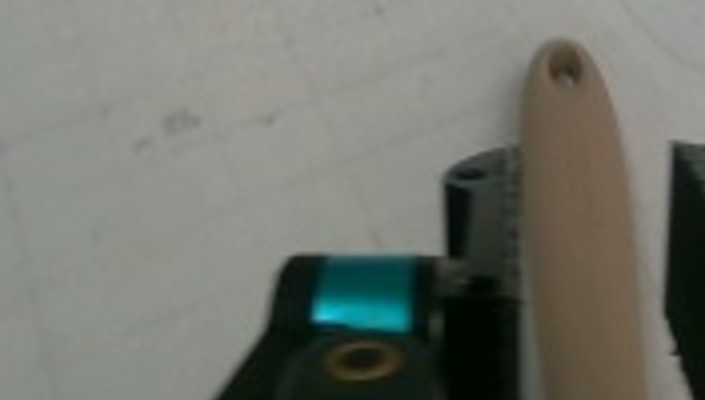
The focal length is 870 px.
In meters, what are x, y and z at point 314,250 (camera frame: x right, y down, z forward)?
(-0.007, 0.011, 0.193)

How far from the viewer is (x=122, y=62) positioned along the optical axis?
0.227 metres

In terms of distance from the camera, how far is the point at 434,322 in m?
0.077

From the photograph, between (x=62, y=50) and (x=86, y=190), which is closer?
(x=86, y=190)

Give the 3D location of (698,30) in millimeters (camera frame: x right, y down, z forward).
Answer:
(86, -43, 206)

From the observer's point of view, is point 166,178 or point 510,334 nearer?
point 510,334

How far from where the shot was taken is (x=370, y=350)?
0.230 feet

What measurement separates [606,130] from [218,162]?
0.089 meters

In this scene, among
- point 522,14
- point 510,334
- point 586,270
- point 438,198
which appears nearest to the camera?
point 510,334

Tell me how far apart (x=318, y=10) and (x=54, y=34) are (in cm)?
6.6

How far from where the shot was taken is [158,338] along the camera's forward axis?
0.189 meters

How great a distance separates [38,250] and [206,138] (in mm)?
43

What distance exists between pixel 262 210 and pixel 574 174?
70mm

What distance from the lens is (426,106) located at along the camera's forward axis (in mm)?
207

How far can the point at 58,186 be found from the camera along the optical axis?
0.211 meters

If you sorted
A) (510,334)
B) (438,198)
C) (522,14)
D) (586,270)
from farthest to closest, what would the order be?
(522,14)
(438,198)
(586,270)
(510,334)

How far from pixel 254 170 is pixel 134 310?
0.040 m

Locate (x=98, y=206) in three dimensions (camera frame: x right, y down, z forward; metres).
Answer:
(-0.055, 0.001, 0.207)

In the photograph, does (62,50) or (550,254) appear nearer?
(550,254)

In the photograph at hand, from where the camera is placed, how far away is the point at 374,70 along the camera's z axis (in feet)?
0.704

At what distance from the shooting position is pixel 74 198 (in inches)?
8.23

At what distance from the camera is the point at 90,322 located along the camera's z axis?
0.634ft
